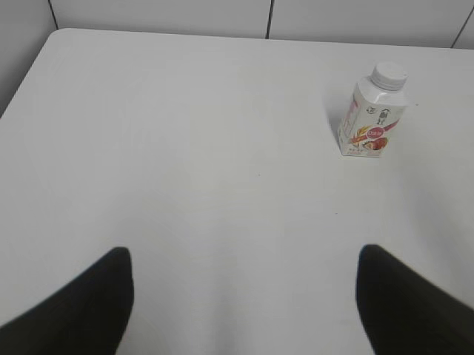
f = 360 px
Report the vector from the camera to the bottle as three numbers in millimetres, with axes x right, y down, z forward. [172, -74, 441]
